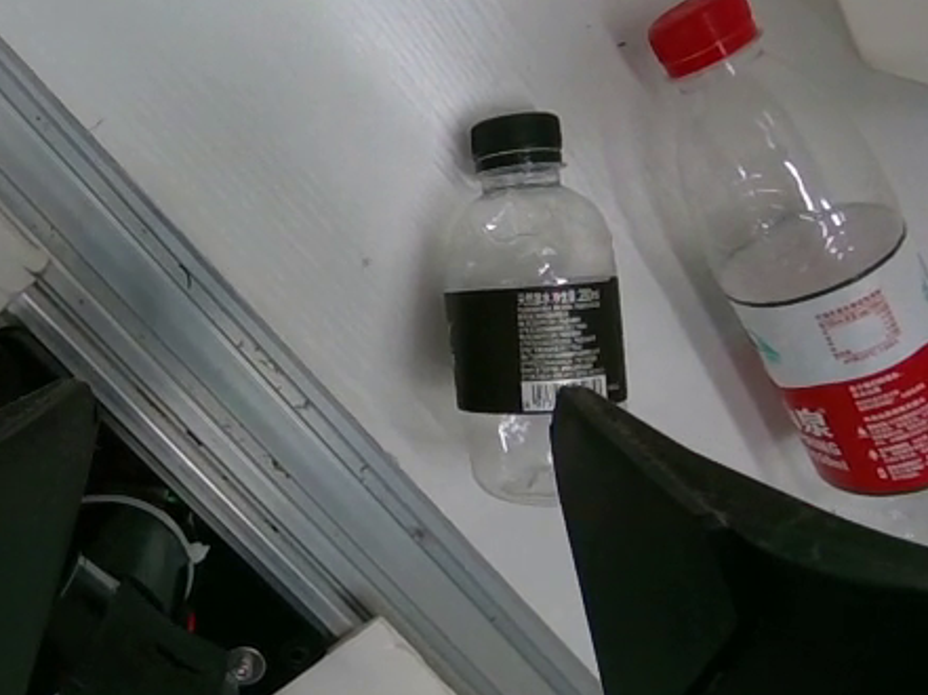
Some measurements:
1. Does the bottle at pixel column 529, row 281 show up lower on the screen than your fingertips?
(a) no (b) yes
a
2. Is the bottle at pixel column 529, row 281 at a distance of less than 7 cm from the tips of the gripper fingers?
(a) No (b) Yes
a
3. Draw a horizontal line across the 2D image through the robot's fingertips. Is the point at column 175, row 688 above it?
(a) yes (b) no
b
